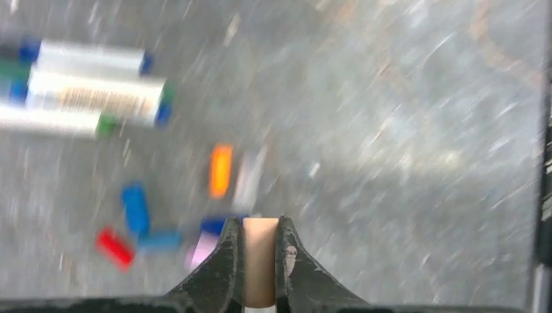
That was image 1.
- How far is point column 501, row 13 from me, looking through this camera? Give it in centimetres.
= 25.3
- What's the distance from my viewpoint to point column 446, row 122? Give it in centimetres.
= 26.4
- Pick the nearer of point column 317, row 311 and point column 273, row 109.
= point column 317, row 311
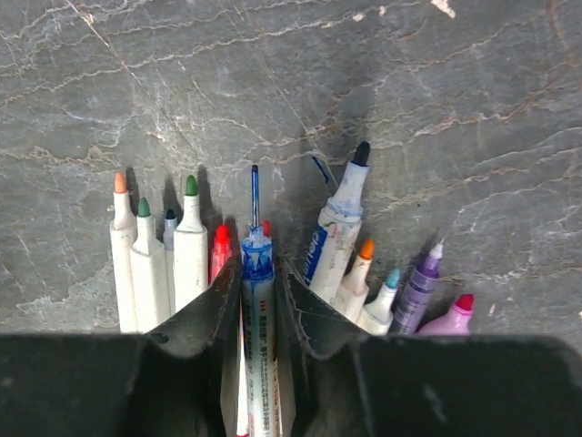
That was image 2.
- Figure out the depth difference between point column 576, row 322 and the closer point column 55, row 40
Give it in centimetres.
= 2.8
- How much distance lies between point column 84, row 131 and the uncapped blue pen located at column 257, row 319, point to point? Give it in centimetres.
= 9.6
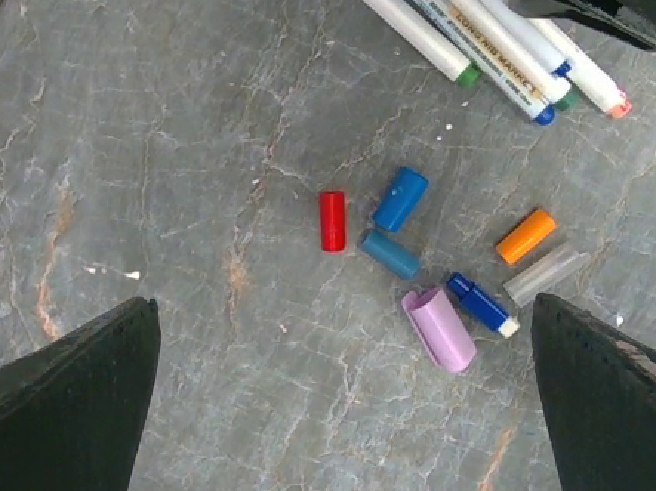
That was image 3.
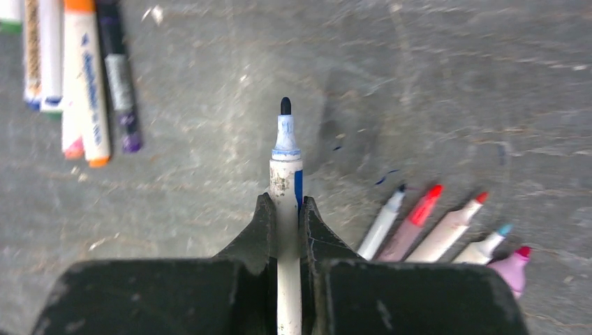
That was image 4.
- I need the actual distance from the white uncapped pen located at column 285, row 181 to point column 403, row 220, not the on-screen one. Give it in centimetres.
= 8.9
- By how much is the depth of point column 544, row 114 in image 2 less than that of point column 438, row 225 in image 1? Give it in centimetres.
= 14.6
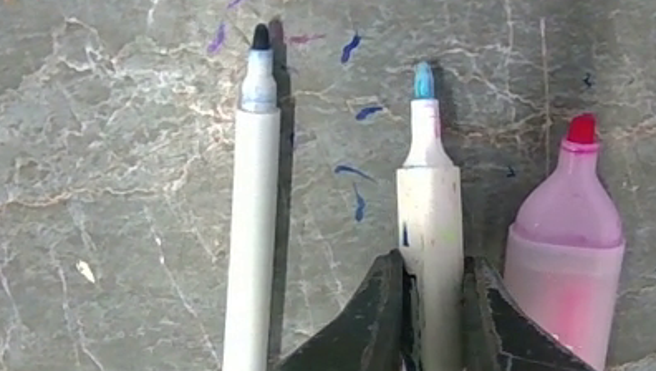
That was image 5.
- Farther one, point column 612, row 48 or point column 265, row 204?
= point column 265, row 204
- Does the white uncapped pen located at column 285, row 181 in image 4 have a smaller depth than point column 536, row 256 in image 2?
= yes
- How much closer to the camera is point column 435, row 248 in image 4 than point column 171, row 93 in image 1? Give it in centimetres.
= 8.3
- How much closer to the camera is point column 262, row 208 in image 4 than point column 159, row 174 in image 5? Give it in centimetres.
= 4.6
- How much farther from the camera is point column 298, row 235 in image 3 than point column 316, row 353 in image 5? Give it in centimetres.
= 24.2
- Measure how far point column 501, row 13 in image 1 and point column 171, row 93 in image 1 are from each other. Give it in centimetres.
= 22.3
